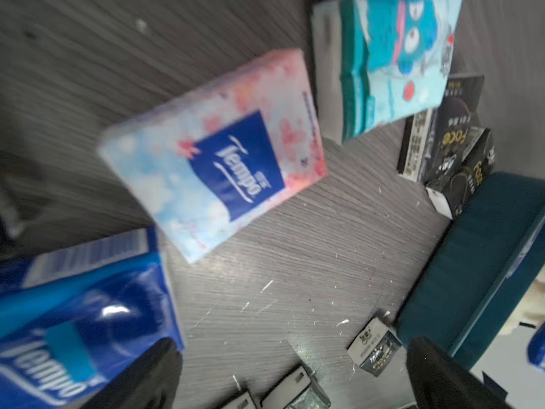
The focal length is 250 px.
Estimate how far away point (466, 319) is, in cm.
23.1
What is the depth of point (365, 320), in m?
0.261
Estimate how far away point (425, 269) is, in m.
0.291
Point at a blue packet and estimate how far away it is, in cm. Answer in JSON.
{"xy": [41, 325], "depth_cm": 7.8}
